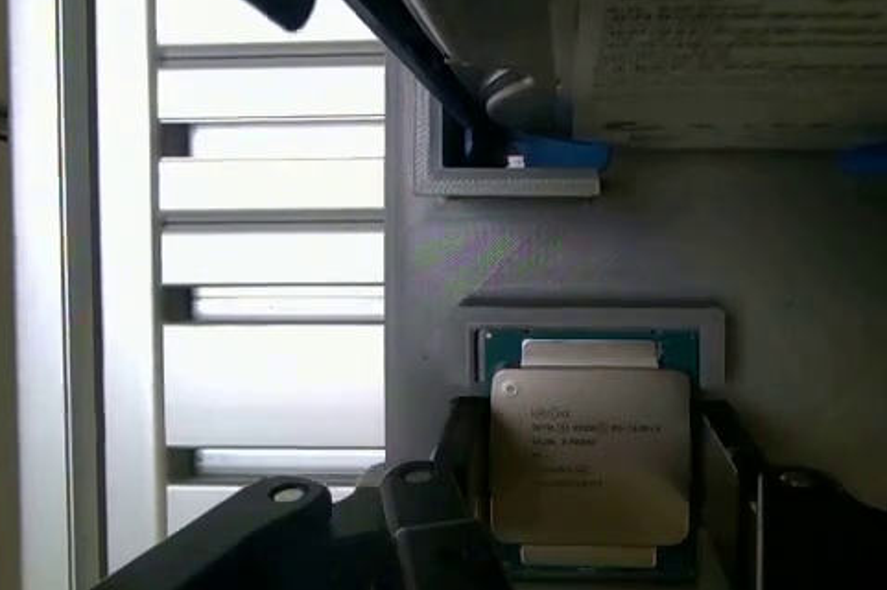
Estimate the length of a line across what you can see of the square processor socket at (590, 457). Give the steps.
Real span ≈ 3.3 cm
Edge pixels: (590, 369), (590, 544)
Span in pixels = 544 - 369 = 175 px
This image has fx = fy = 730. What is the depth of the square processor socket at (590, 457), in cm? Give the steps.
Depth = focal length × real span / span in pixels = 730 × 3.3 / 175 = 13.8 cm
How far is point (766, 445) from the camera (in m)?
0.163
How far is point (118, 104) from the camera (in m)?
0.176
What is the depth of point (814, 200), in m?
0.162
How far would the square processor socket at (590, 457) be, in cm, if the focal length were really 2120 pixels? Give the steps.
Depth = focal length × real span / span in pixels = 2120 × 3.3 / 175 = 40.0 cm
